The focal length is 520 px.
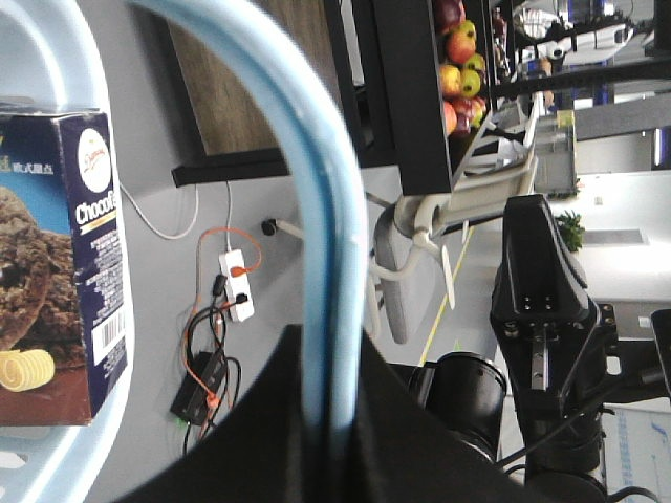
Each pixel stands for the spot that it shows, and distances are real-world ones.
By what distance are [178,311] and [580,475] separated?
1211 mm

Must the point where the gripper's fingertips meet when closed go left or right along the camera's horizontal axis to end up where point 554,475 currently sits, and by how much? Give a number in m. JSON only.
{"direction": "right", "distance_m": 0.169}

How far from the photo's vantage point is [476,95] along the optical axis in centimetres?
151.1

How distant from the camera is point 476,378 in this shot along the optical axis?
0.464 metres

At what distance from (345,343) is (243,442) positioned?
0.074 ft

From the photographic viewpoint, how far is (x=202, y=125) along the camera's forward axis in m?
1.344

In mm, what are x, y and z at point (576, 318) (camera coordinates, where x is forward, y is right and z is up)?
(320, 156, -56)

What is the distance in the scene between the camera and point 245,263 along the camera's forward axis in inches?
68.43

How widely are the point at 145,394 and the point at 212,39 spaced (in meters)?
1.400

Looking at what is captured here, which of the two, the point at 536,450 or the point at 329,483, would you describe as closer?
the point at 329,483

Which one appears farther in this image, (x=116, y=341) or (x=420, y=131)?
(x=420, y=131)

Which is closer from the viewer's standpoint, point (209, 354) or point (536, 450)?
point (536, 450)

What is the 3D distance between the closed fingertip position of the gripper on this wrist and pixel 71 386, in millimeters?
131

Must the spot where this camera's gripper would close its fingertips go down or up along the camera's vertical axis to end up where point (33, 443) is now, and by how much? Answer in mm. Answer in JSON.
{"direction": "down", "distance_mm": 62}

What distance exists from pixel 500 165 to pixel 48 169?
1655 mm

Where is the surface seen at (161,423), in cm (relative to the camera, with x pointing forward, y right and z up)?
(137.4, -42.7, -51.9)

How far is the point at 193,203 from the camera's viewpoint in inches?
59.18

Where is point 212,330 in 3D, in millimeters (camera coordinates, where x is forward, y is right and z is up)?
(1550, -332, -308)

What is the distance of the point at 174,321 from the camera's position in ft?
4.653

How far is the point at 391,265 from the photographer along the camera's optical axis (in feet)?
5.681

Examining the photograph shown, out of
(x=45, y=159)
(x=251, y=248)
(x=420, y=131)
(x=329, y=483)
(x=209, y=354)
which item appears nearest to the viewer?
(x=329, y=483)

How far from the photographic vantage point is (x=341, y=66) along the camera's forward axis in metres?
1.149

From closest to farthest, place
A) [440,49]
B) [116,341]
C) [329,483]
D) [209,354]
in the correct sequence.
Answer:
[329,483]
[116,341]
[440,49]
[209,354]

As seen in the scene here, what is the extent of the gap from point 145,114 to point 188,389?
2.440 feet

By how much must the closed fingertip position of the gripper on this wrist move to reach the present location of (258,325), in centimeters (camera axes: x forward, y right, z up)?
(168.6, -22.7, -31.1)

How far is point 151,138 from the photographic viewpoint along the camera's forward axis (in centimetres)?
133.9
